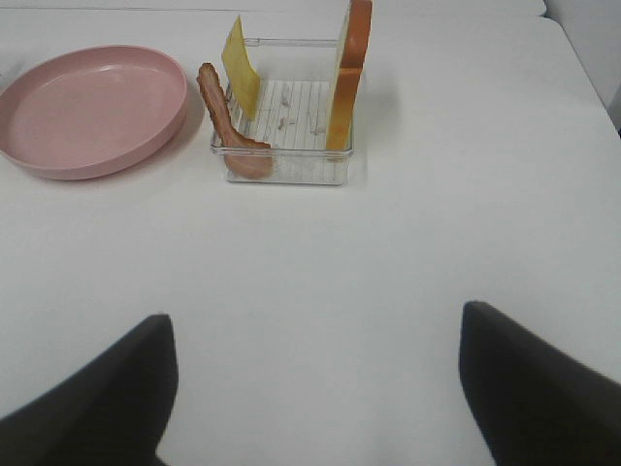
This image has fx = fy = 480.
Between pixel (252,359) and pixel (35,109), the one more in the foreground is pixel (252,359).
The distance of pixel (190,63) from pixel (460,154) is about 0.351 m.
In this image, the depth of pixel (408,226) is roughly 0.442 m.
From where the picture was taken, pixel (460,154) is about 0.500 m away.
The distance from the camera to pixel (520,301) comes out to 0.390 m.
Weighing pixel (190,63) against pixel (284,229) for camera distance, the nearer is pixel (284,229).
The straight-line distance between pixel (252,359) and pixel (284,229) is 0.125 m.
